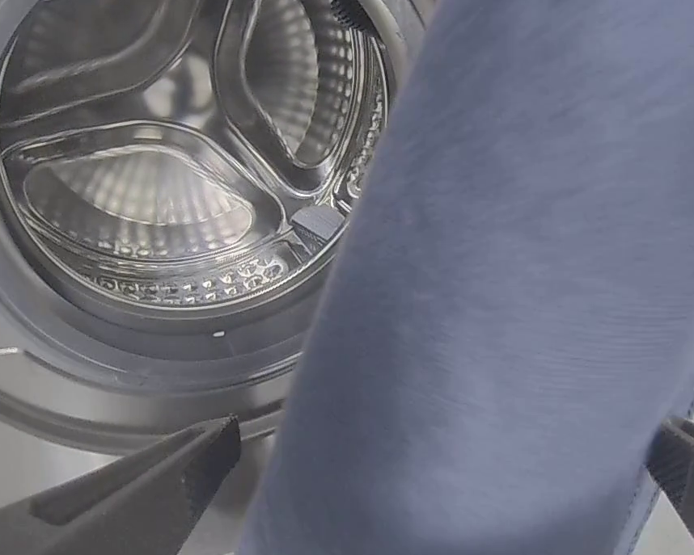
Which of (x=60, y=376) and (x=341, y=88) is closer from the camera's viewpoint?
(x=60, y=376)

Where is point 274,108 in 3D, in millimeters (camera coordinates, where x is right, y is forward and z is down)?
(-101, 531, -220)

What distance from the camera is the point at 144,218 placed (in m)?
0.507

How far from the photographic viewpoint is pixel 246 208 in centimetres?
58.6

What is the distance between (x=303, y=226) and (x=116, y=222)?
0.248 meters

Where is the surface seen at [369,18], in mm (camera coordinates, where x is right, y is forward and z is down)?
(10, 246, -171)

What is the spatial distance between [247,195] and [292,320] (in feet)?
0.917

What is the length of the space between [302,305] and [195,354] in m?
0.098

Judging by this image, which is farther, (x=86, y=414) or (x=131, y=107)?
(x=131, y=107)

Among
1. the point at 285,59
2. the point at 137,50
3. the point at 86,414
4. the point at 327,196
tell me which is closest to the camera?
the point at 86,414

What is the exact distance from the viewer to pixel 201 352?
32.8 centimetres

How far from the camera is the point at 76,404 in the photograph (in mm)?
274

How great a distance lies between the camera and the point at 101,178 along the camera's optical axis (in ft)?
1.537

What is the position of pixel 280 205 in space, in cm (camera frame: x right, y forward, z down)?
(-9.8, 60.8, -10.2)

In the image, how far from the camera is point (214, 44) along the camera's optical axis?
441 mm

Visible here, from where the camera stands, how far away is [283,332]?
0.347 meters

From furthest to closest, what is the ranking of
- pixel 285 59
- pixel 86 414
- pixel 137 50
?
pixel 285 59 → pixel 137 50 → pixel 86 414

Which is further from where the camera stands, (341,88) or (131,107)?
(341,88)

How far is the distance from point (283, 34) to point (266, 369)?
41.6 cm

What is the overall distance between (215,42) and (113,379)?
377 millimetres

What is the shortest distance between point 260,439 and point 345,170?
1.290 ft

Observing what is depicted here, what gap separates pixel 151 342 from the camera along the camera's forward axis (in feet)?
1.044

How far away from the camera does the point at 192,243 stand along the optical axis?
54.5cm
